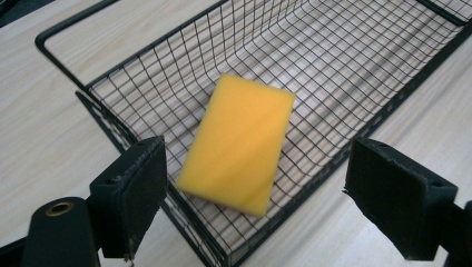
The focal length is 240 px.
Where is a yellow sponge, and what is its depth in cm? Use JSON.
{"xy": [226, 176], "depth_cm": 18.0}
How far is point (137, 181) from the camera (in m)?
0.07
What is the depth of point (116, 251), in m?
0.07
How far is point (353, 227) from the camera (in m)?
0.20
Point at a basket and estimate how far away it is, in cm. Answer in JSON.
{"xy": [351, 52], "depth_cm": 26.4}
